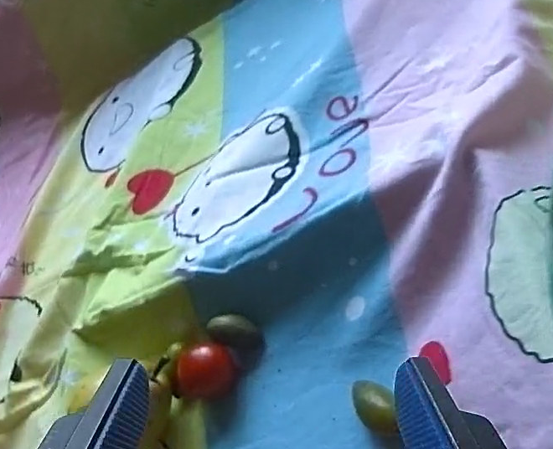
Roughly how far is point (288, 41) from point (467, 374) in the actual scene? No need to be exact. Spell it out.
Thirty centimetres

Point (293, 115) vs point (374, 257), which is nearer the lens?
Point (374, 257)

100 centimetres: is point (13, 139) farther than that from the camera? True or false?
False

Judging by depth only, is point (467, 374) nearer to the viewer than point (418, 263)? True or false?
True

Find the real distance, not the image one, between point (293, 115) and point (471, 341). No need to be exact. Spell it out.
Nineteen centimetres

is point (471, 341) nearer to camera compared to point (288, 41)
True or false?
True

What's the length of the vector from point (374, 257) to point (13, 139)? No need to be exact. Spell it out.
Fifty-three centimetres

